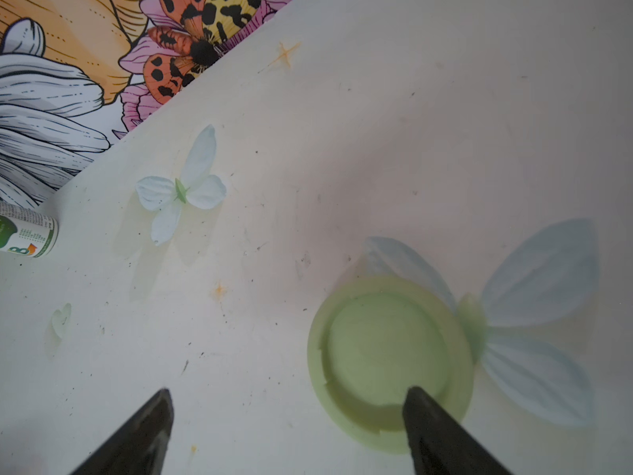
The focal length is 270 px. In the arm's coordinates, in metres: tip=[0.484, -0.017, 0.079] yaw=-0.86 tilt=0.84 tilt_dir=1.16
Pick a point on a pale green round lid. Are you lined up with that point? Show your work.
Pale green round lid: pixel (387, 358)
Spot straight below the gripper: (337, 375)
Gap right in the image ≈ 0.026 m
Gap up in the image ≈ 0.009 m
Image right, in the arm's axes = (cos(yaw), sin(yaw)) = (cos(-0.86), sin(-0.86)) = (0.652, -0.758)
Image up, in the arm's axes = (-sin(yaw), cos(yaw)) = (0.758, 0.652)
Move = gap right × image right + gap up × image up = 0.026 × (0.652, -0.758) + 0.009 × (0.758, 0.652) = (0.024, -0.014) m
New position = tip + move = (0.484, -0.017) + (0.024, -0.014) = (0.508, -0.031) m
Distance to move = √(0.024² + (-0.014)²) = 0.028 m
Lined up (within 0.02 m)? 0.028 ≥ 0.02, so no
